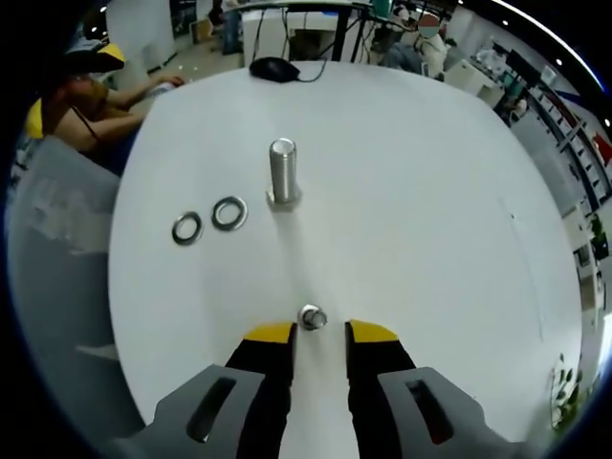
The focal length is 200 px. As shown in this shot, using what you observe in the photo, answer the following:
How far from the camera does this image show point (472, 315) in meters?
0.159

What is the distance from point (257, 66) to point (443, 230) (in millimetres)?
417

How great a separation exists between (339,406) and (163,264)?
0.201m

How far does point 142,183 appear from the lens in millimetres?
185

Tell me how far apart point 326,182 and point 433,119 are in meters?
0.297

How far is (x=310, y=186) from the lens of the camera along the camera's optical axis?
19.9 cm

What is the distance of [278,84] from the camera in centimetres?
28.7

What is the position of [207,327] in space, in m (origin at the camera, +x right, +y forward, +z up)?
(-0.087, 0.137, -0.077)

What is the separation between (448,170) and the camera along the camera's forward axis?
24.0 cm

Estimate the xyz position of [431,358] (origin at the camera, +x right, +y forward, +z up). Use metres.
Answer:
(0.112, 0.141, -0.118)

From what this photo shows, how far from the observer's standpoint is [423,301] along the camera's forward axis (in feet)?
0.534

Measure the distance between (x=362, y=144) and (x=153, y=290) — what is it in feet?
0.933

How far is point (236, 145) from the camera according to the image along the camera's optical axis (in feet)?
0.705

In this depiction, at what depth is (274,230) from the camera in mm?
177

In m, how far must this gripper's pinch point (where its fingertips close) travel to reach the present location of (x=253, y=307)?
0.057

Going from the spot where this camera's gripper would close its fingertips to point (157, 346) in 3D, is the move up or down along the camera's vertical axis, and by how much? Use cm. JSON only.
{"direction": "down", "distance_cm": 4.1}

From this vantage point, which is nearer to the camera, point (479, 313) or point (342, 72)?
point (479, 313)

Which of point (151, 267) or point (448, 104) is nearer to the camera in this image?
point (151, 267)

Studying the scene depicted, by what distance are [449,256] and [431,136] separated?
21.2cm

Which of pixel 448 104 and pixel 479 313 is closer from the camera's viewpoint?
pixel 479 313

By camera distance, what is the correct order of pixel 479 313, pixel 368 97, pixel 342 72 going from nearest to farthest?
1. pixel 479 313
2. pixel 368 97
3. pixel 342 72

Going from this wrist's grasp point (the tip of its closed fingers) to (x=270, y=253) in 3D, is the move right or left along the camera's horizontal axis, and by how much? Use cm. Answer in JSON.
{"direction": "left", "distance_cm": 4.1}

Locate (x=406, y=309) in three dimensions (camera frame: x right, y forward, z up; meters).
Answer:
(0.083, 0.159, -0.068)

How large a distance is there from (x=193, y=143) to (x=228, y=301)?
205 mm

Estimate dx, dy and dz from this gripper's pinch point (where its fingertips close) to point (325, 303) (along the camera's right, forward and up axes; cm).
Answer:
(0.6, 3.1, 0.5)

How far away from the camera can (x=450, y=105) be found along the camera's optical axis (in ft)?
1.185

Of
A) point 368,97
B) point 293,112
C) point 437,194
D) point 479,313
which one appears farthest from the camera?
point 368,97
